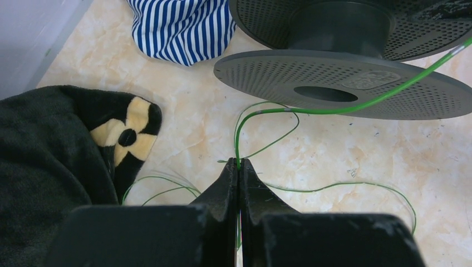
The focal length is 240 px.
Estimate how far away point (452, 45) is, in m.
0.158
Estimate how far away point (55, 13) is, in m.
0.351
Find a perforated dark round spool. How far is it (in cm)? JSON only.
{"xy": [377, 74], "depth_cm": 13.2}
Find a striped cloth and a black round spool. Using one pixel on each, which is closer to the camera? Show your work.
Striped cloth: pixel (182, 28), depth ≈ 31.8 cm
Black round spool: pixel (330, 73), depth ≈ 14.3 cm
Compare the depths: 14.3 < 31.8
Closer: black round spool
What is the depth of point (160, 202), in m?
0.332
